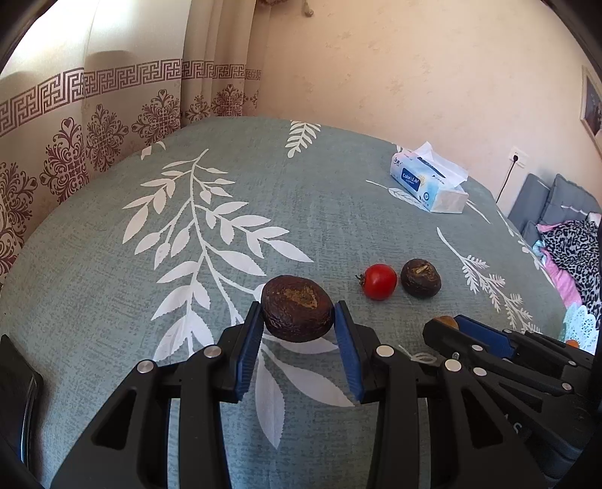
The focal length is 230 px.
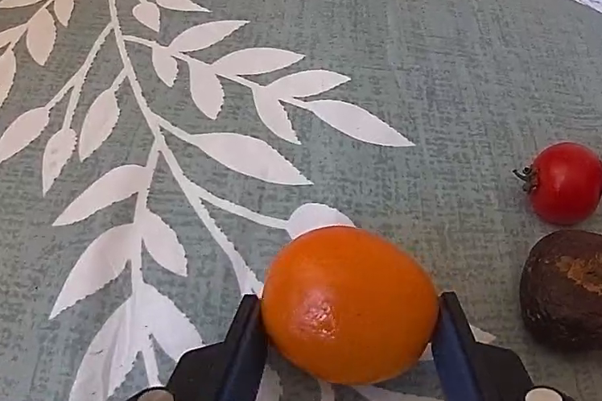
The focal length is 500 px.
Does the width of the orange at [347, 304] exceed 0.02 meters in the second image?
yes
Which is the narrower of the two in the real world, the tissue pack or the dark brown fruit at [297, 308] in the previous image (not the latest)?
the dark brown fruit
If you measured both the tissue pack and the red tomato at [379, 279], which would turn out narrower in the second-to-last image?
the red tomato
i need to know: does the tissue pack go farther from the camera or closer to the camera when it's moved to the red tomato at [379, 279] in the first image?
closer
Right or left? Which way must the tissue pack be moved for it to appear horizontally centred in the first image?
left
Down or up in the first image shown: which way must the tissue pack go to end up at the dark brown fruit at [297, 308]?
down
